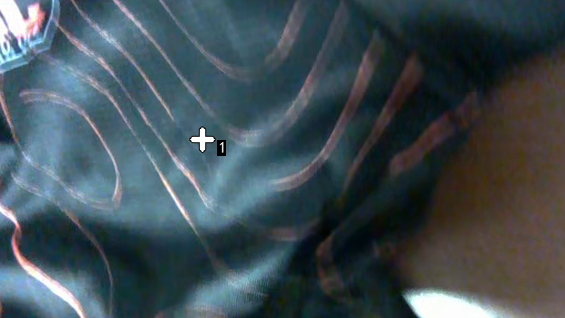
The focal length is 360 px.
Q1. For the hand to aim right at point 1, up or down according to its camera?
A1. Go up.

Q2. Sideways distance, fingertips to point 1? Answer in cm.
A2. My estimate is 4.0 centimetres left.

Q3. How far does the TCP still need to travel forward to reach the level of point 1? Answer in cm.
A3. 3.1 centimetres or so.

